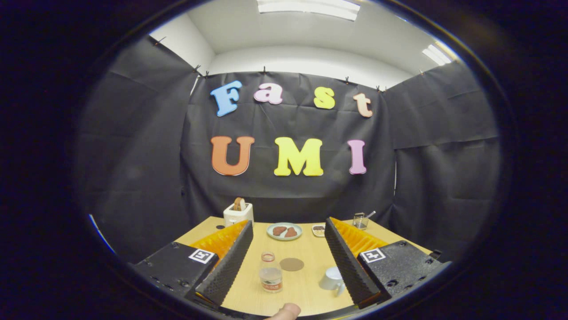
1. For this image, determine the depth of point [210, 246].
Approximately 0.080 meters
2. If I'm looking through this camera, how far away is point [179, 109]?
Approximately 0.816 meters
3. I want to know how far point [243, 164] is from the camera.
Approximately 0.962 meters
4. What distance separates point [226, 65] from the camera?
Approximately 1.034 meters
